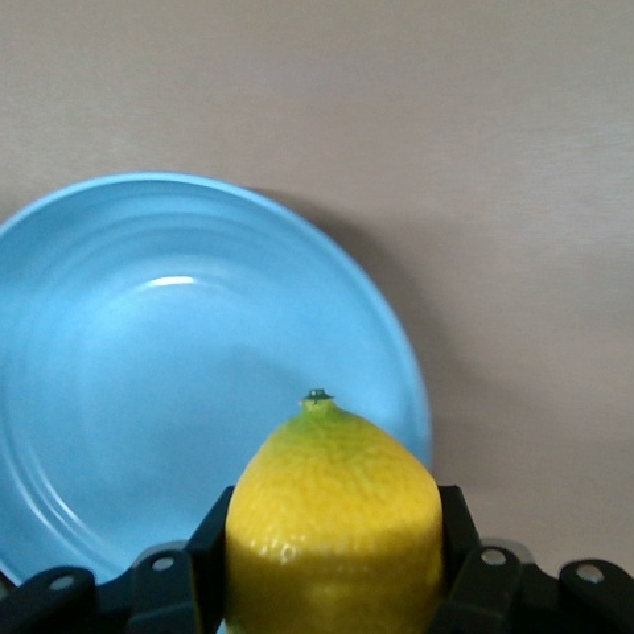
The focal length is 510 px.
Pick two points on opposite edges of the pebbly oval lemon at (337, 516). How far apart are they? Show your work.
Real size ≈ 5.2 cm
Edges: (227, 516), (441, 516)
Apparent size = 441 - 227 = 214 px
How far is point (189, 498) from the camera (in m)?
0.217
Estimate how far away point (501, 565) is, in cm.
10.9
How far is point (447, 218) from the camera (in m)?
0.198
